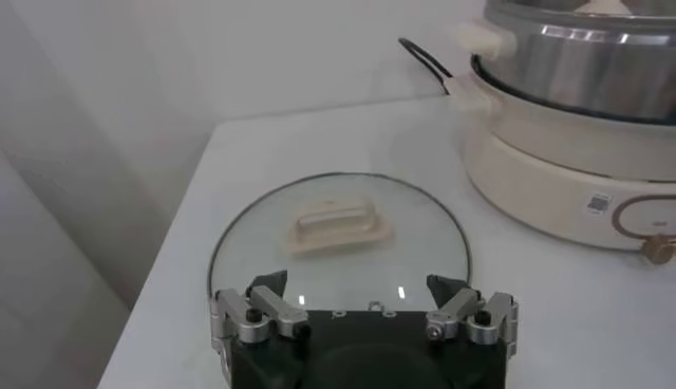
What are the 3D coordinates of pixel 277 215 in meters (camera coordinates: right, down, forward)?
(-0.075, 0.018, 0.431)

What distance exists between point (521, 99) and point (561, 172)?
78 millimetres

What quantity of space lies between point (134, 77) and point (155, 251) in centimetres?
40.8

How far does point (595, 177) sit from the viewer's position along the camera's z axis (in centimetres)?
30.8

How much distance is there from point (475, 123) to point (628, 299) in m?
0.22

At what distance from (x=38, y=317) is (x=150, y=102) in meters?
0.40

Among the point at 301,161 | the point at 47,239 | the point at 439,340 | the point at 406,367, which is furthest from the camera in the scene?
the point at 47,239

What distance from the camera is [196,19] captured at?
1.792ft

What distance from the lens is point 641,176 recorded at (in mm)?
292

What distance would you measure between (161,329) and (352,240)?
0.20 metres

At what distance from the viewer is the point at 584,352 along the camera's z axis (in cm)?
27.5

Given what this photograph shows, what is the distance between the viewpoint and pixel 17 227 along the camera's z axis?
53.9 cm

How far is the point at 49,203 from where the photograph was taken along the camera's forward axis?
0.72m

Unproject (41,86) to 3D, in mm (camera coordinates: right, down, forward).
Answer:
(-501, -192, 583)

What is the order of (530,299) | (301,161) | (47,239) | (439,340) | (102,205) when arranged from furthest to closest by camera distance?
(102,205) > (47,239) > (301,161) > (530,299) > (439,340)

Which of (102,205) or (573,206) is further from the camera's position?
(102,205)

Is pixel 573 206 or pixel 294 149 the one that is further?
pixel 294 149

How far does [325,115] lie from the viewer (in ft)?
2.09

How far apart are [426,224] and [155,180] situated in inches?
22.70

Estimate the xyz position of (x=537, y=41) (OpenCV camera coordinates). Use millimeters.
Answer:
(166, -132, 289)

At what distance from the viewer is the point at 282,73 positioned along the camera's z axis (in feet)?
2.00

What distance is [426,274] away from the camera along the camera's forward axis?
34.0cm

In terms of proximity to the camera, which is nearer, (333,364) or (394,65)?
(333,364)
